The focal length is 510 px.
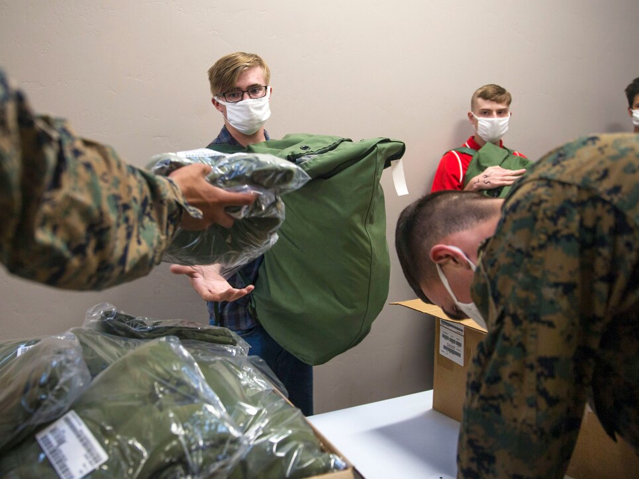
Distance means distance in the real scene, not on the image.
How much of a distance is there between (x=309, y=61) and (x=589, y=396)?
1.87 metres

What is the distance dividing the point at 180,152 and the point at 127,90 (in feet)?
4.04

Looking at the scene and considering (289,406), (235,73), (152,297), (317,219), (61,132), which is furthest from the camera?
(152,297)

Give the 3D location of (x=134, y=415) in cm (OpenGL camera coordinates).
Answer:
(-23, -22, -62)

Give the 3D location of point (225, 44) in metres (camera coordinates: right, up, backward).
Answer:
(-0.38, 0.80, -2.07)

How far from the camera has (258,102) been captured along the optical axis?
1.71 m

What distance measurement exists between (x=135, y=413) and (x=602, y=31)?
353cm

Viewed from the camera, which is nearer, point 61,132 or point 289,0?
point 61,132

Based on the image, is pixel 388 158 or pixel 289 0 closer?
pixel 388 158

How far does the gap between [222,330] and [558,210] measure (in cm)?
62

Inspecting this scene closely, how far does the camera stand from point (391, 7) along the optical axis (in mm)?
2442

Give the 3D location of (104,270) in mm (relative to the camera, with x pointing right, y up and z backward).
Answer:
(-233, -34, -548)

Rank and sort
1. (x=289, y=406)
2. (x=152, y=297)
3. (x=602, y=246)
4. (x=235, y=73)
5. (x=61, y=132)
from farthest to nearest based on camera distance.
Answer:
1. (x=152, y=297)
2. (x=235, y=73)
3. (x=289, y=406)
4. (x=602, y=246)
5. (x=61, y=132)

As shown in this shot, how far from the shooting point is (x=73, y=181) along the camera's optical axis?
49cm

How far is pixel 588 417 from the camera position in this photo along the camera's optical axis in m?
1.06

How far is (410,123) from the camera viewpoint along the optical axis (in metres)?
2.57

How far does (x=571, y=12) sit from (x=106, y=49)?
2.62 m

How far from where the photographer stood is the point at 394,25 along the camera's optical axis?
246 centimetres

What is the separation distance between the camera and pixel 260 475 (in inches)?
25.0

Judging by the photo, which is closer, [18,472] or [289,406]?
[18,472]

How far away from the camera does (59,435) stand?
602 mm

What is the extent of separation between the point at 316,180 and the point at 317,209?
0.07 metres

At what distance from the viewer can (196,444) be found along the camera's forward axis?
603 mm
